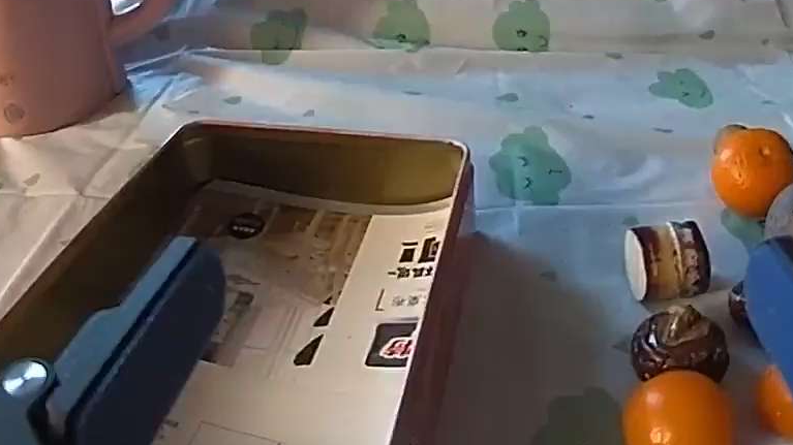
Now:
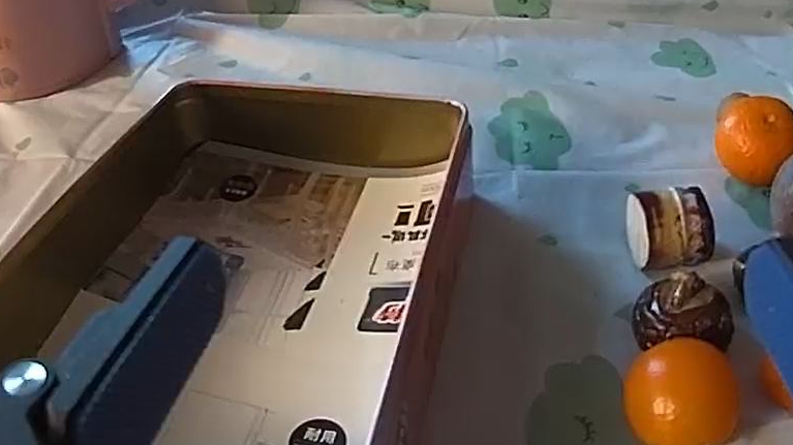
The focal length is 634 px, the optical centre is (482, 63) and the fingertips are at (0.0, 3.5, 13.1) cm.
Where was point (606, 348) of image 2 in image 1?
[606, 380]
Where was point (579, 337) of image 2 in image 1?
[580, 370]
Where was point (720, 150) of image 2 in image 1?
[716, 181]
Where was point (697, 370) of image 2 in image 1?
[693, 400]
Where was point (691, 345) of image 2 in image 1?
[687, 376]
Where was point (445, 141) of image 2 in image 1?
[447, 179]
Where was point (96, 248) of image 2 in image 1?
[108, 283]
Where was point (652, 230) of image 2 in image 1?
[650, 265]
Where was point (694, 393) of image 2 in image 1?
[690, 422]
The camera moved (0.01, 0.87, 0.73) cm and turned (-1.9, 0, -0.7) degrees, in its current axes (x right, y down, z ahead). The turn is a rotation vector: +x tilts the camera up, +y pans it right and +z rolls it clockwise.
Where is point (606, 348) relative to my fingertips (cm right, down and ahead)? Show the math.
Match in image 1: (606, 380)
Lens distortion: too large to triangulate
Estimated depth ≈ 20.7 cm
Right of the camera ≈ 4.4 cm
Down from the camera ≈ 10.2 cm
Offset = (right, down, depth) − fingertips = (4.4, 10.2, 20.7) − (0.0, 3.5, 13.1) = (4.4, 6.7, 7.6) cm
Between the fingers? no
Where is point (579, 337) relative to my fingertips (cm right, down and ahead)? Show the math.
Match in image 1: (580, 370)
Lens distortion: too large to triangulate
Estimated depth ≈ 21.3 cm
Right of the camera ≈ 3.5 cm
Down from the camera ≈ 10.0 cm
Offset = (right, down, depth) − fingertips = (3.5, 10.0, 21.3) − (0.0, 3.5, 13.1) = (3.5, 6.5, 8.2) cm
Between the fingers? no
